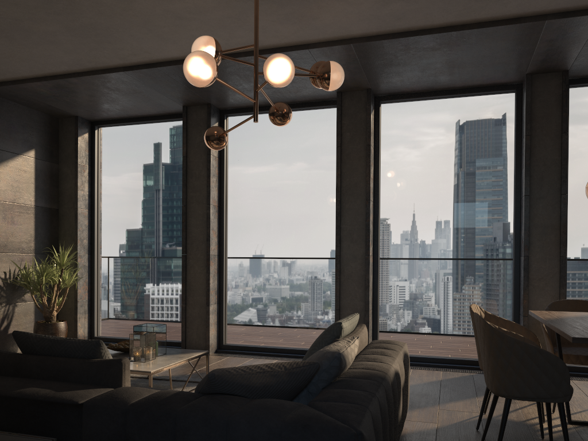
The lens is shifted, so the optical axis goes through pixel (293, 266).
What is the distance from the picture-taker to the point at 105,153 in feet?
22.4

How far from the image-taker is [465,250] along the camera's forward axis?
549cm

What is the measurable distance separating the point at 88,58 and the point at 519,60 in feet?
13.3

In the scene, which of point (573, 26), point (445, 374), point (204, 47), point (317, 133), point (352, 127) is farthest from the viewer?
point (317, 133)

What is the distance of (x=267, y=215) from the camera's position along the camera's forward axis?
6.16m

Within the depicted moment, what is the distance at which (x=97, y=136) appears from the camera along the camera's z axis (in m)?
6.88

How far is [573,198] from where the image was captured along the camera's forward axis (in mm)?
5172

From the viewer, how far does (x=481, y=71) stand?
16.3 feet

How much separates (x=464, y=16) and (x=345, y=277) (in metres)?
2.75

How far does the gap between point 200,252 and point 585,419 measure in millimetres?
4267

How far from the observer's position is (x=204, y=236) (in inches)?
241

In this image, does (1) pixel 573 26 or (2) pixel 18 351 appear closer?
(1) pixel 573 26

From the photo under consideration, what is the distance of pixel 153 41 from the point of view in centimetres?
446

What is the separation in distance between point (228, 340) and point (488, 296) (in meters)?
3.10

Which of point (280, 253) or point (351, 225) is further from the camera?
point (280, 253)

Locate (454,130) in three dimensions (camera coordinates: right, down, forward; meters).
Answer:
(1.74, -1.48, 5.51)

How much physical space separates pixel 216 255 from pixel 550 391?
4304mm

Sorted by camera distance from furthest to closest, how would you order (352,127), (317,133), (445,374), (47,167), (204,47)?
1. (47,167)
2. (317,133)
3. (352,127)
4. (445,374)
5. (204,47)

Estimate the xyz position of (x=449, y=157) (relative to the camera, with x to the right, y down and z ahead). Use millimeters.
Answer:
(1694, -1193, 5531)

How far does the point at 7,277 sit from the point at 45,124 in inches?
80.1

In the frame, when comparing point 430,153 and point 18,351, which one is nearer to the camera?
point 430,153

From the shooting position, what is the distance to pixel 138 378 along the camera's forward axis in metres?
4.76

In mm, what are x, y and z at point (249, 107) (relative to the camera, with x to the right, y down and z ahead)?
(-542, -1947, 6174)
